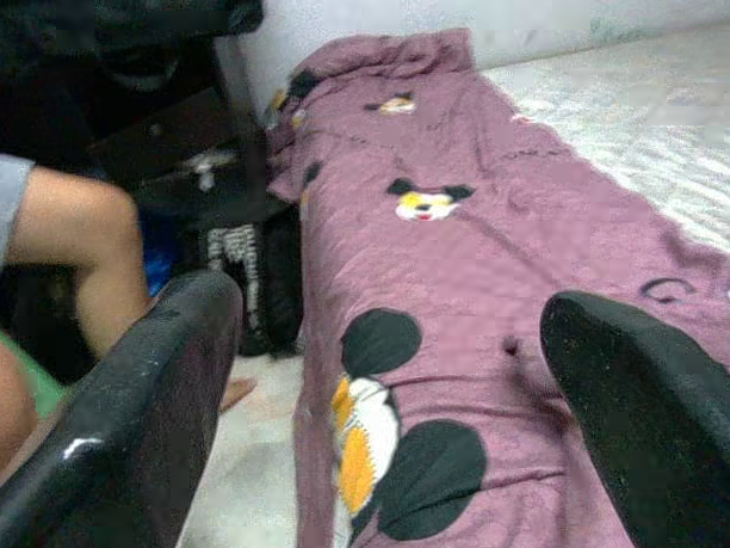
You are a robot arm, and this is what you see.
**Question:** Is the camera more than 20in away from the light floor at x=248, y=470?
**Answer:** Yes

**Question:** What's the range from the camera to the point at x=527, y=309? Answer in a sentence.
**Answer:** The point at x=527, y=309 appears at a camera distance of 0.498m.

